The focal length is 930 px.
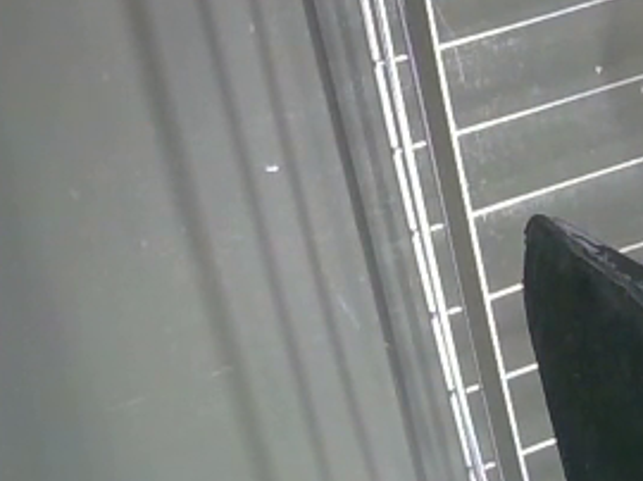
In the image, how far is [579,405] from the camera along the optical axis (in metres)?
0.129

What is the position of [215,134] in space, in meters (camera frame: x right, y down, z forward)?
(-0.036, -0.036, 0.315)

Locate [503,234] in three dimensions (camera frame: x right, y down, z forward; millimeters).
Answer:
(67, -3, 355)

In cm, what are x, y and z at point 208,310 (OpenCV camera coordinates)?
(-4.0, 2.4, 32.8)

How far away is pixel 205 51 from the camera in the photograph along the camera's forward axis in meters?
0.307

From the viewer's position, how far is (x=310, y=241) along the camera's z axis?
0.334m

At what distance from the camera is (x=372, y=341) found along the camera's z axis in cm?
35.0

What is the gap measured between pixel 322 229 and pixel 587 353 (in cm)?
21.2

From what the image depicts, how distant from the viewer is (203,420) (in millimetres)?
337

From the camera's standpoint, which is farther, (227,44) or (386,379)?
(386,379)

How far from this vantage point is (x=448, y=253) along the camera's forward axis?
35.0cm

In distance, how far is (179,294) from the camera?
32.4cm

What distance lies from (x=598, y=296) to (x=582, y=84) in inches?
9.74

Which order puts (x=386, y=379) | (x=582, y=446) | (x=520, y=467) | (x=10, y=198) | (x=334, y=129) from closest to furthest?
(x=582, y=446)
(x=520, y=467)
(x=10, y=198)
(x=334, y=129)
(x=386, y=379)

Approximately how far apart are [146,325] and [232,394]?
4.1cm

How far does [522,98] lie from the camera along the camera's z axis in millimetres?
345

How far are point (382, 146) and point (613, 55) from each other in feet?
0.316

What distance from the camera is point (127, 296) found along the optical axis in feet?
1.046

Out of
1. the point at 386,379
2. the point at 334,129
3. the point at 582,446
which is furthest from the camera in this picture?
the point at 386,379

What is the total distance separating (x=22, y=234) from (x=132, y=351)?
0.183 feet

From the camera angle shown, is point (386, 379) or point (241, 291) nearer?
point (241, 291)

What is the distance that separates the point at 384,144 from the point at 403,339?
0.240 ft

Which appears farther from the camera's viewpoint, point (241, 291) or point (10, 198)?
point (241, 291)
